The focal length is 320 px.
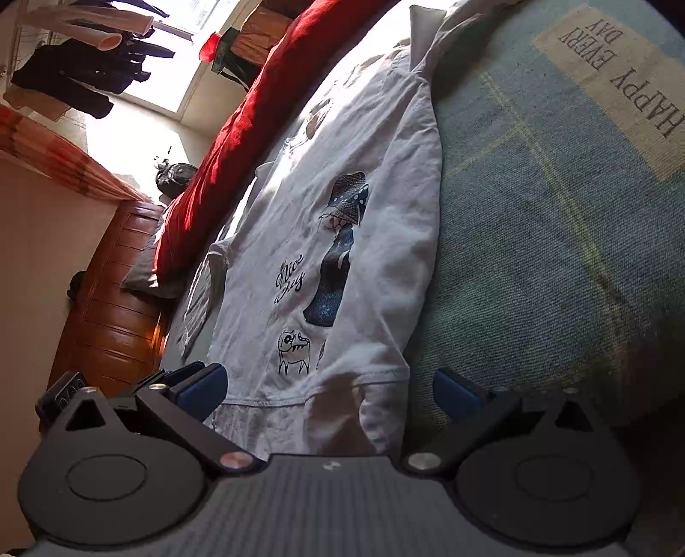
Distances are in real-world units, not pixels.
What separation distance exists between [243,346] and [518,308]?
33.6 cm

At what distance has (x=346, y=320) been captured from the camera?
0.210 m

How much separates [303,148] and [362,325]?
0.373m

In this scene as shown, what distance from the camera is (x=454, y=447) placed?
5.9 cm

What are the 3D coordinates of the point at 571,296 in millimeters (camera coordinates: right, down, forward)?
(107, 1, 113)

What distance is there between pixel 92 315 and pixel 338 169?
1586 mm

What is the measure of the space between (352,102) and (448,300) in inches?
12.80

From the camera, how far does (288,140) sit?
57.5cm

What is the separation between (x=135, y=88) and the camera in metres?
2.043

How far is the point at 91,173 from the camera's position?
1.479m

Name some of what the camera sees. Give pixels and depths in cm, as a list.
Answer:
- wooden dresser (115, 309): 138.0 cm
- green bedspread (556, 239): 12.5 cm

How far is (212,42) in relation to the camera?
1.387 m

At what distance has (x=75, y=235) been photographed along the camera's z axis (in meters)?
1.439

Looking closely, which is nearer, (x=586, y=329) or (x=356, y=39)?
(x=586, y=329)

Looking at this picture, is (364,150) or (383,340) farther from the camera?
(364,150)

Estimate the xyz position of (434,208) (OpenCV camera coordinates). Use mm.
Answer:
(66, -55, 193)

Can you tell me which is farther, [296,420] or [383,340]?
[296,420]

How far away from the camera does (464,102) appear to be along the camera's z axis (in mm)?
201
